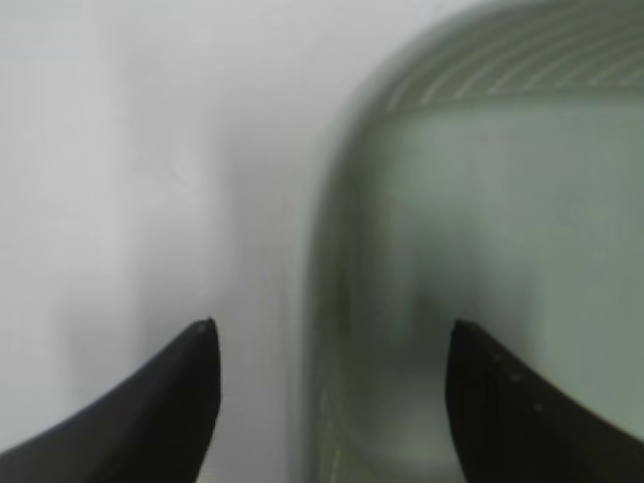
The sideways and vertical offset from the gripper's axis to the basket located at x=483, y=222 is 4.6 centimeters right and 2.1 centimeters up.
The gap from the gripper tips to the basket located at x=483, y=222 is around 6.4 centimeters.
